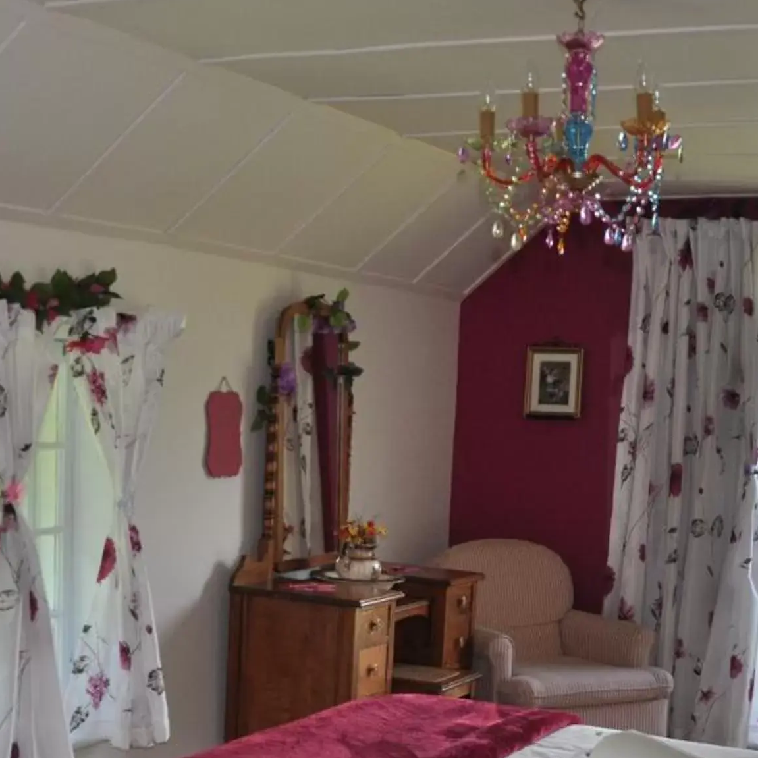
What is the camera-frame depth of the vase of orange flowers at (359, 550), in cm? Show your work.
Opposite edges: (359, 519), (359, 580)
Physical size across the line of sight ≈ 22.9 cm
Size in the image = 580 - 519 = 61 px
Focal length ≈ 1470 px
Distance from the camera = focal length · physical size / size in the image = 1470 · 22.9 / 61 = 551.9 cm
